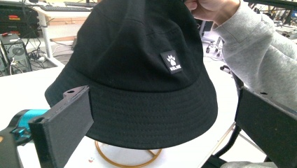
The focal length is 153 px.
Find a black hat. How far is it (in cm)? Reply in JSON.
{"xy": [140, 70], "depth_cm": 18.0}
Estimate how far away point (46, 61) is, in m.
1.848
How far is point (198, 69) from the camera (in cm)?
22.7
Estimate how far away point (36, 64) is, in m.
1.775
